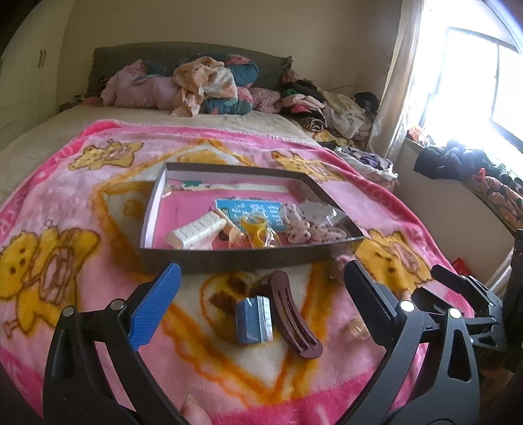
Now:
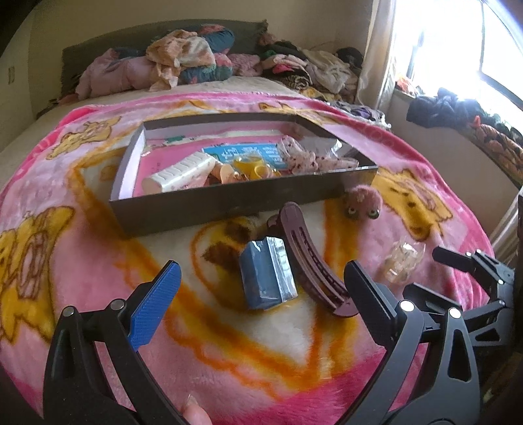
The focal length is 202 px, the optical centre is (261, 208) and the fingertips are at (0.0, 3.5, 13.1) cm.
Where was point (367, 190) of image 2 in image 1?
[347, 260]
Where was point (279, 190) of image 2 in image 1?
[274, 256]
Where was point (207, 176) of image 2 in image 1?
[218, 232]
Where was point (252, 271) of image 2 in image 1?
[243, 318]
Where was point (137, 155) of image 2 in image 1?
[158, 197]
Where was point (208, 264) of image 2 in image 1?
[211, 307]
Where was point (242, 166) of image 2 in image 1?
[247, 227]
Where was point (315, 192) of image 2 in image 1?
[304, 258]
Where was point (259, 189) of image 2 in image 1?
[257, 255]
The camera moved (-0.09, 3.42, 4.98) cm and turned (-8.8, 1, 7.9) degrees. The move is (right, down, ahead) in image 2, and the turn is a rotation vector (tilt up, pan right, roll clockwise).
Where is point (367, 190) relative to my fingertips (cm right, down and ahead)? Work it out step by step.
Same point in image 1: (347, 260)
Lens distortion: too large to triangulate
Depth by eye ≈ 19.0 cm
Right of the camera ≈ 11.1 cm
Down from the camera ≈ -1.8 cm
Offset = (right, down, depth) − fingertips = (11.1, -1.8, 19.0) − (0.0, 3.5, 13.1) = (11.1, -5.3, 5.9) cm
Between the fingers? no
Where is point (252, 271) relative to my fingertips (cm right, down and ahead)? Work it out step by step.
Same point in image 1: (243, 318)
Lens distortion: too large to triangulate
Depth by eye ≈ 11.8 cm
Right of the camera ≈ -0.5 cm
Down from the camera ≈ 3.9 cm
Offset = (right, down, depth) − fingertips = (-0.5, 3.9, 11.8) − (0.0, 3.5, 13.1) = (-0.5, 0.4, -1.3) cm
Between the fingers? yes
